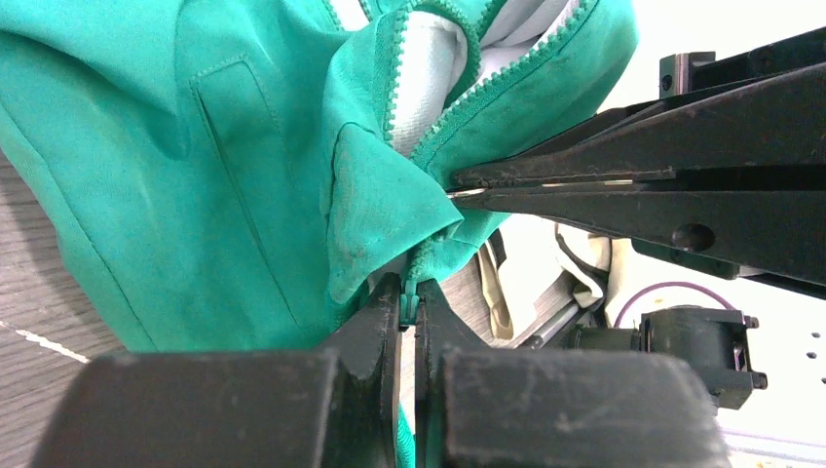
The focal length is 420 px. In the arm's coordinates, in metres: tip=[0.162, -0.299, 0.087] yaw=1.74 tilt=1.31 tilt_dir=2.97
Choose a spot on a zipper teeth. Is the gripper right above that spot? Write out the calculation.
Zipper teeth: at (572, 21)
Going straight down, the gripper lands at: (310, 299)
Gap right in the image ≈ 0.002 m
Gap up in the image ≈ 0.078 m
Image right, in the arm's axes = (cos(yaw), sin(yaw)) = (cos(1.74), sin(1.74)) = (-0.168, 0.986)
Image up, in the arm's axes = (-sin(yaw), cos(yaw)) = (-0.986, -0.168)
Move = gap right · image right + gap up · image up = 0.002 · (-0.168, 0.986) + 0.078 · (-0.986, -0.168) = (-0.077, -0.011) m
Goal = tip + move = (0.162, -0.299) + (-0.077, -0.011) = (0.085, -0.310) m
Distance to move = √((-0.077)² + (-0.011)²) = 0.078 m
Lined up (within 0.02 m)? 0.078 ≥ 0.02, so no
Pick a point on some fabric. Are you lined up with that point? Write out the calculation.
Fabric: at (196, 111)
Going straight down, the gripper lands at: (310, 299)
Gap right in the image ≈ -0.062 m
Gap up in the image ≈ 0.058 m
Image right, in the arm's axes = (cos(yaw), sin(yaw)) = (cos(1.74), sin(1.74)) = (-0.168, 0.986)
Image up, in the arm's axes = (-sin(yaw), cos(yaw)) = (-0.986, -0.168)
Move = gap right · image right + gap up · image up = -0.062 · (-0.168, 0.986) + 0.058 · (-0.986, -0.168) = (-0.047, -0.071) m
Goal = tip + move = (0.162, -0.299) + (-0.047, -0.071) = (0.115, -0.370) m
Distance to move = √((-0.047)² + (-0.071)²) = 0.085 m
Lined up (within 0.02 m)? 0.085 ≥ 0.02, so no
